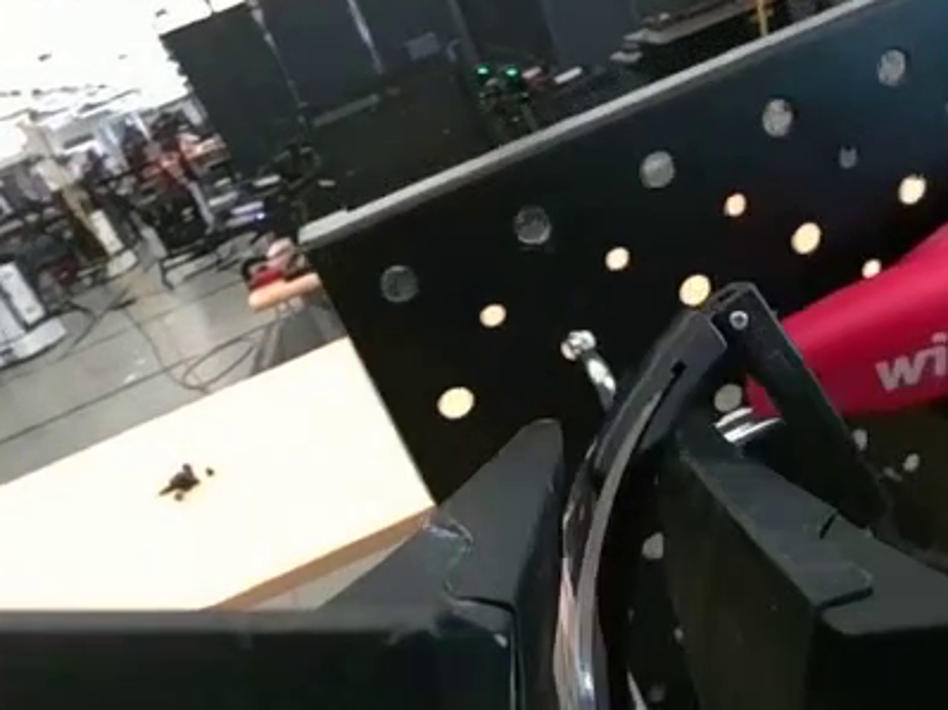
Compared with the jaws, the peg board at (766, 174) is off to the right.
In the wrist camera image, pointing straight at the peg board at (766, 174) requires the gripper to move up.
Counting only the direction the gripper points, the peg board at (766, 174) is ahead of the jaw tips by 0.059 m.
